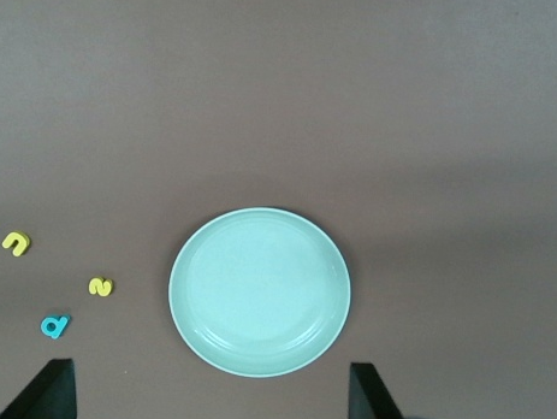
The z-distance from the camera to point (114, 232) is 20 inches.
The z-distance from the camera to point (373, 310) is 21 inches.
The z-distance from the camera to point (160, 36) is 18 inches.
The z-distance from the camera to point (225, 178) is 20 inches.
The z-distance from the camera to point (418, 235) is 21 inches.
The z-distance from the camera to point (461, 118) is 20 inches.
